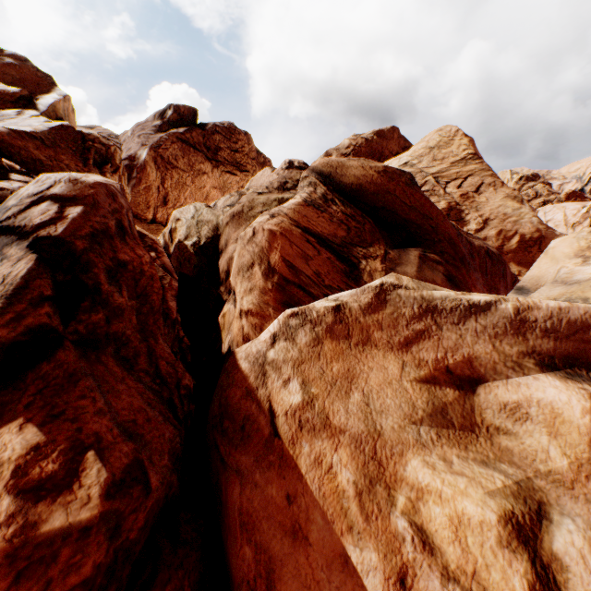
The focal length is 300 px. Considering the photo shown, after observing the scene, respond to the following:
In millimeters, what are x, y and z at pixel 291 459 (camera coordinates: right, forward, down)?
(-62, 4430, 2457)

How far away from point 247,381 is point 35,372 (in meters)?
2.81

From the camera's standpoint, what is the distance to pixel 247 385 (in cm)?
507

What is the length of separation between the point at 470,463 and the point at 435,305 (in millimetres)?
2178

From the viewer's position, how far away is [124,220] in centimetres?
571

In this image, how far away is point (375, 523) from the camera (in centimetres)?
375

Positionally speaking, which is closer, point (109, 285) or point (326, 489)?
point (326, 489)

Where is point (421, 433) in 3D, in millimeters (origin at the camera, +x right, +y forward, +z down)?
(1786, 4188, 1956)

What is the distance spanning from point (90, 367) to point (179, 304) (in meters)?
8.72

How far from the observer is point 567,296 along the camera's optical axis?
15.0 feet

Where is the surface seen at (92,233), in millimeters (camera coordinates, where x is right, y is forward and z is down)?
(-3253, 4742, -1000)

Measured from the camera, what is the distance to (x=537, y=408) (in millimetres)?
3619

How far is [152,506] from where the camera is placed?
3576mm

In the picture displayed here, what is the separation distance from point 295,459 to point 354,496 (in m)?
0.94

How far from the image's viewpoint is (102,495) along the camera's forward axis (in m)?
2.91

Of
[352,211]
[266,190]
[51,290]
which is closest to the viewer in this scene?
[51,290]

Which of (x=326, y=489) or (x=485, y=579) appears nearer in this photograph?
(x=485, y=579)

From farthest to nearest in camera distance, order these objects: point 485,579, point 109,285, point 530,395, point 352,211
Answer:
point 352,211 → point 109,285 → point 530,395 → point 485,579

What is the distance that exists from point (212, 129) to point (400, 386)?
125 feet

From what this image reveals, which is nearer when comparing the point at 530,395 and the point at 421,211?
the point at 530,395

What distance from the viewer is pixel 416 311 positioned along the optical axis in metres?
4.76

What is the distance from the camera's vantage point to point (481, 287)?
10.6 meters

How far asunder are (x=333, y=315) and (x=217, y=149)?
35087mm
